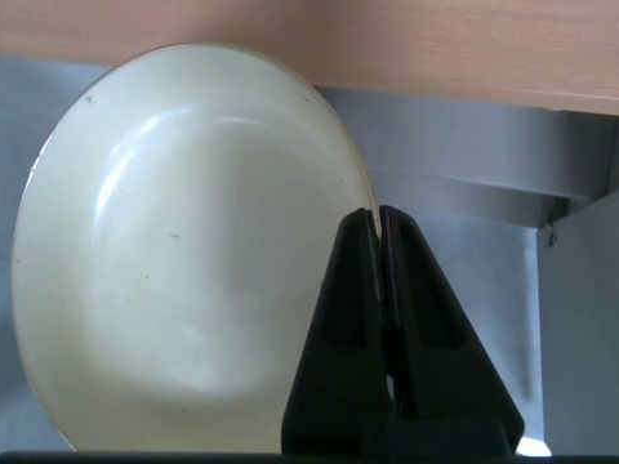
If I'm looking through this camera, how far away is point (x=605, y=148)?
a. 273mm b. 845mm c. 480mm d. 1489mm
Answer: c
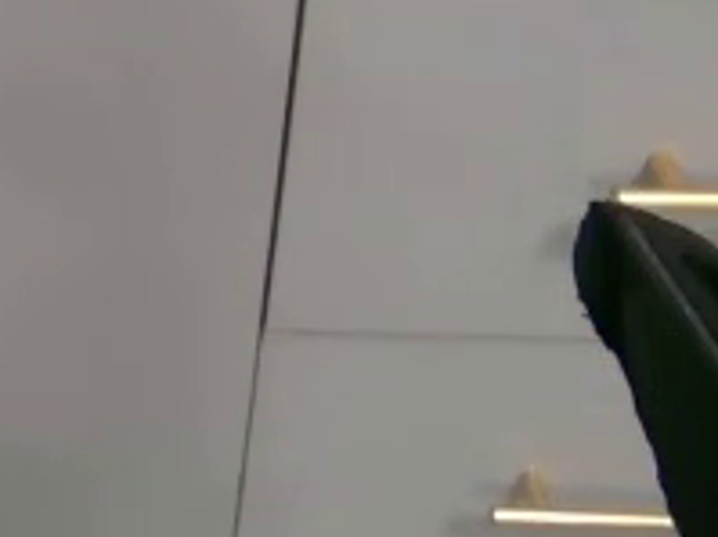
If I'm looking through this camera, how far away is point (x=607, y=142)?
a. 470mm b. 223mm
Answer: a
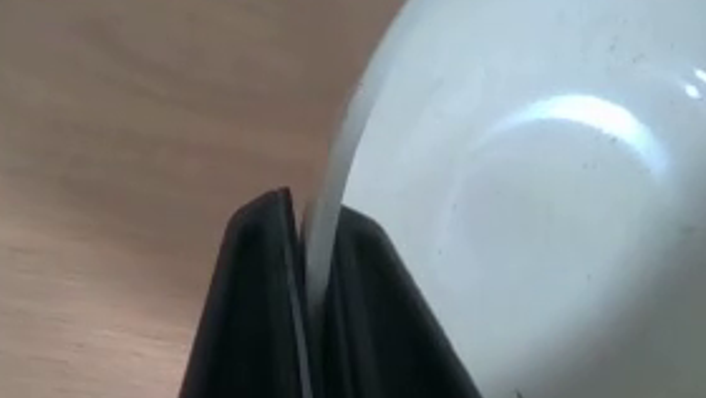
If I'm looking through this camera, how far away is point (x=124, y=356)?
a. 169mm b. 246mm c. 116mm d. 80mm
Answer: a
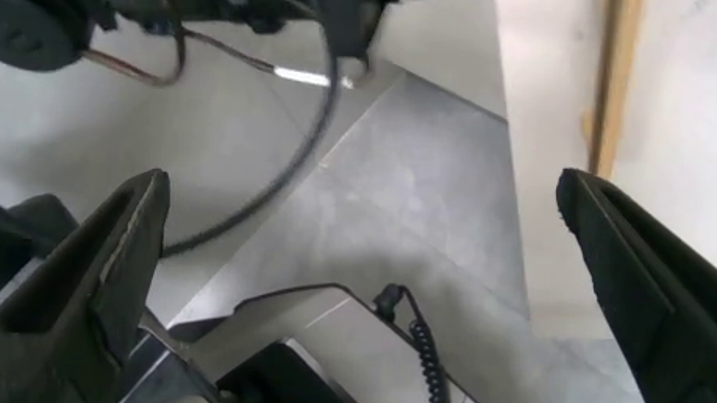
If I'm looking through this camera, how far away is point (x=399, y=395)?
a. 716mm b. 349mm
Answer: a
